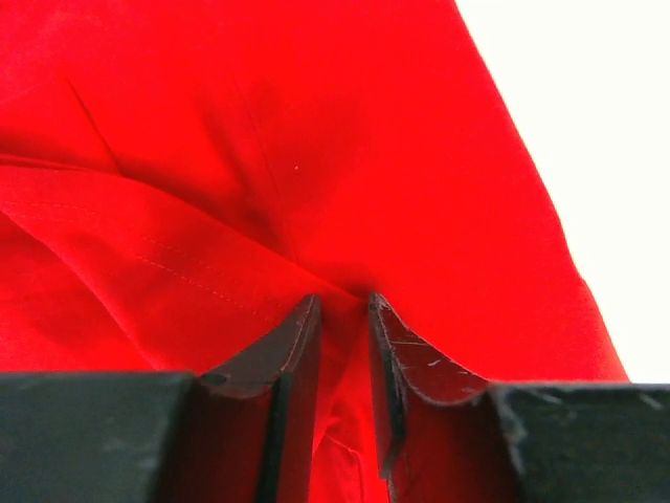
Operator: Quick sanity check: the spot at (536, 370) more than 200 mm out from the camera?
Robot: no
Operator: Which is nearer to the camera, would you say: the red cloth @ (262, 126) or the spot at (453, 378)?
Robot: the spot at (453, 378)
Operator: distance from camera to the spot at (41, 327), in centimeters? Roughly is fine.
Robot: 16 cm
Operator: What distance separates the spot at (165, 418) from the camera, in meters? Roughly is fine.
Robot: 0.03 m
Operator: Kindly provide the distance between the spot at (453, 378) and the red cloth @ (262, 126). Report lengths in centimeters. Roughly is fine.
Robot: 10 cm
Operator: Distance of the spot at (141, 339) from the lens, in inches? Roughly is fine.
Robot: 6 in
